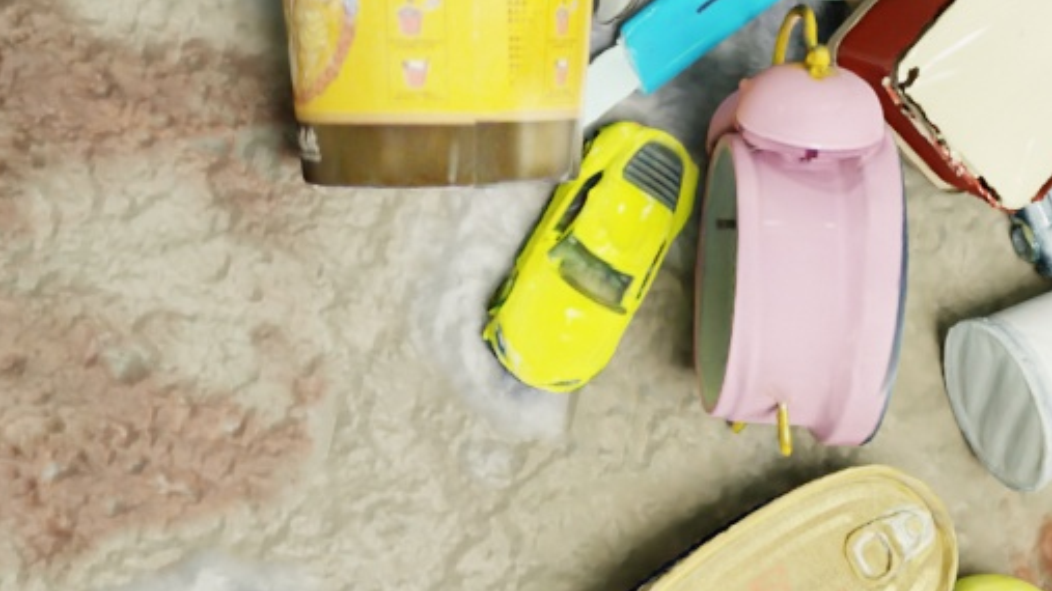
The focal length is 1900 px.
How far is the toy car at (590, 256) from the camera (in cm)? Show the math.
Endpoints: (662, 130), (522, 383)
Physical size ≈ 10.5 cm
Apparent size = sqrt((662 - 522)^2 + (383 - 130)^2) = 289 px
Depth = focal length * physical size / apparent size = 1900 * 10.5 / 289 = 69.0 cm
